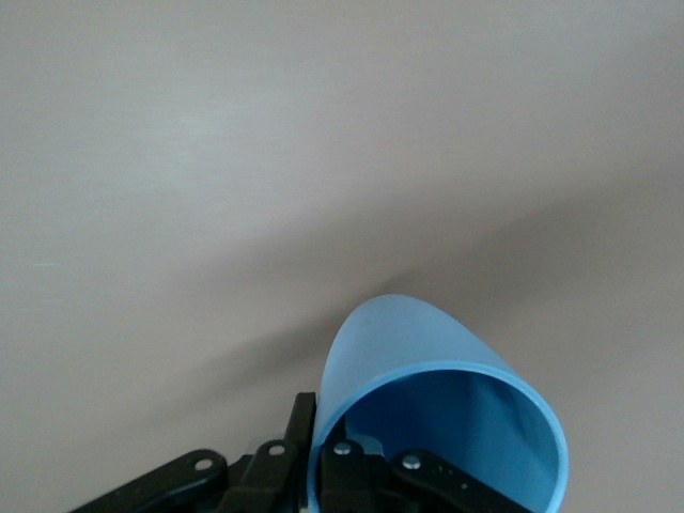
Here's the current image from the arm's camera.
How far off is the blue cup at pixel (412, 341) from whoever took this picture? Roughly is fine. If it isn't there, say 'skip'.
147 millimeters
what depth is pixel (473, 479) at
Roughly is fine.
103 millimeters
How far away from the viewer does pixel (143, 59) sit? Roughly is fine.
259 millimeters
